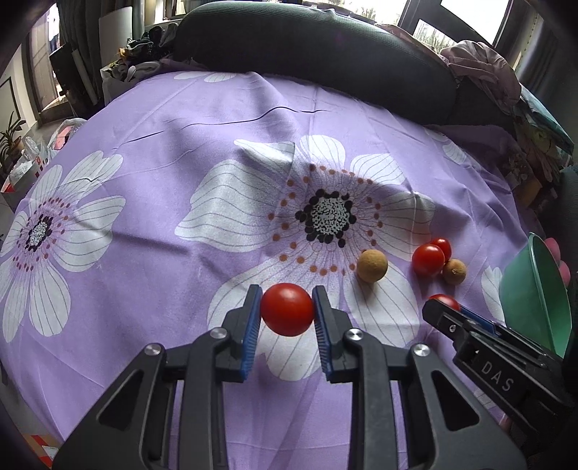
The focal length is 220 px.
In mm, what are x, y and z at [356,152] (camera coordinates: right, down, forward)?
(79, -99, 239)

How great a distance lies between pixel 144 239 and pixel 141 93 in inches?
13.87

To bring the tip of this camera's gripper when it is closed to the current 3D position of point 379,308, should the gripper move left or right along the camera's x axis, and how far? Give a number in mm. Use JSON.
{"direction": "right", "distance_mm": 72}

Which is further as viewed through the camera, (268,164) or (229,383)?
(268,164)

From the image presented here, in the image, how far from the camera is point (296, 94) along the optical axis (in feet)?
1.107

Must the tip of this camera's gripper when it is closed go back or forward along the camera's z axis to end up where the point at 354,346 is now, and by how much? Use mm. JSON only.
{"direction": "back", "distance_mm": 59}

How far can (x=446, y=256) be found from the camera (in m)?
0.179

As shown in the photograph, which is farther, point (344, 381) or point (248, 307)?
point (248, 307)

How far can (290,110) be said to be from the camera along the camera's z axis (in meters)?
0.265

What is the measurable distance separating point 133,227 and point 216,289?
82mm

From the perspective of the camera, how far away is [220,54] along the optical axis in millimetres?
371

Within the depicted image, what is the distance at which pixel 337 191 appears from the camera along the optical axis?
0.186 m

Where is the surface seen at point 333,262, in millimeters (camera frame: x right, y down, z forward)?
(35, 20, 172)

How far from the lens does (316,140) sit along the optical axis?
235 millimetres

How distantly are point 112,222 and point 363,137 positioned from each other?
0.309 m

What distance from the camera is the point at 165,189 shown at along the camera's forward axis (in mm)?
170

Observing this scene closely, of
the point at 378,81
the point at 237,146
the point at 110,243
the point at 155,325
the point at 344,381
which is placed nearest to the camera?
the point at 344,381

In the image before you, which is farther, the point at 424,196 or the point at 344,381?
the point at 424,196

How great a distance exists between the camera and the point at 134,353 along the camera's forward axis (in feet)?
0.292

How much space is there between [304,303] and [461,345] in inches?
3.32

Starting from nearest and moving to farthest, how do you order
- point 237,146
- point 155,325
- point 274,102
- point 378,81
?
point 155,325 → point 237,146 → point 274,102 → point 378,81

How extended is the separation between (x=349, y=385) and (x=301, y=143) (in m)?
0.214

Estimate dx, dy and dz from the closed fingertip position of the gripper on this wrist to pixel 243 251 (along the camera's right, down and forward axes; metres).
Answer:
(-0.033, -0.024, 0.027)

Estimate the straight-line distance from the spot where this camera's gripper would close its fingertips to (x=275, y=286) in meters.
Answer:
0.021

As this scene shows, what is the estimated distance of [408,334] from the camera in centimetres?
14.9

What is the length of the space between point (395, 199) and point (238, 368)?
0.634ft

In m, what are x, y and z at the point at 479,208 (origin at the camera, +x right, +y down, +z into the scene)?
(0.301, -0.044, 0.254)
